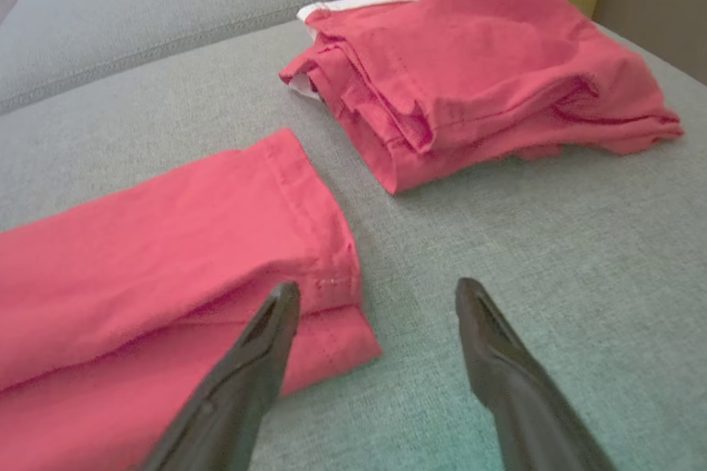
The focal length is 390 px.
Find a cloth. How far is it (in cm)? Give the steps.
Position in the image: (467, 76)
Edge pixels: (328, 104), (634, 53)
Size in pixels = √((634 - 328)² + (104 - 53)²) = 310 px
Real size ≈ 13.8 cm
Distance from the camera = focal length × real size / size in pixels = 390 × 13.8 / 310 = 17.4 cm
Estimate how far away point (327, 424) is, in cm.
13.0
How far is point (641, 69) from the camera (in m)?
0.172
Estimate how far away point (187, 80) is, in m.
0.278
